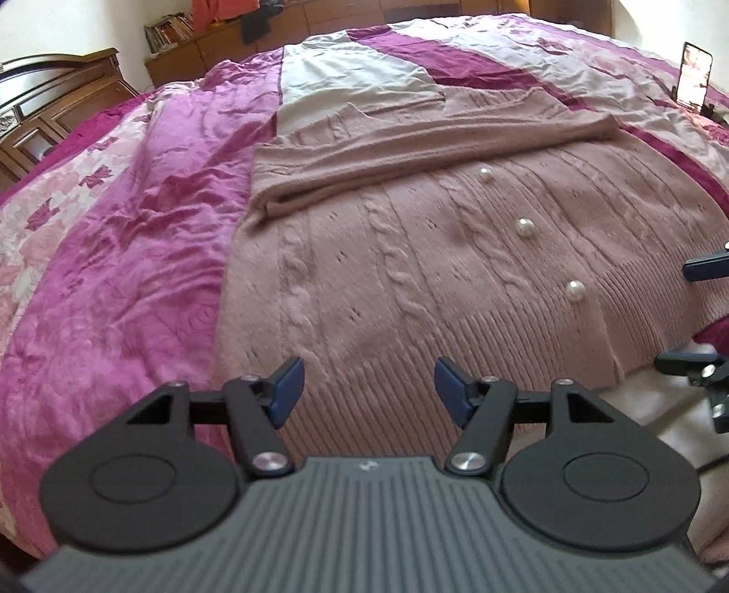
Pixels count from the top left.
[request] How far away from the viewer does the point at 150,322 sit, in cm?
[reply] 23.7
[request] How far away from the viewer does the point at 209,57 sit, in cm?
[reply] 178.8
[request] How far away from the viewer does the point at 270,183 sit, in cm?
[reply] 32.4
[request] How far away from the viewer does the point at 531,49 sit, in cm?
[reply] 64.0
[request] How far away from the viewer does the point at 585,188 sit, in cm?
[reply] 24.5
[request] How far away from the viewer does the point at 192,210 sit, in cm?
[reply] 36.1
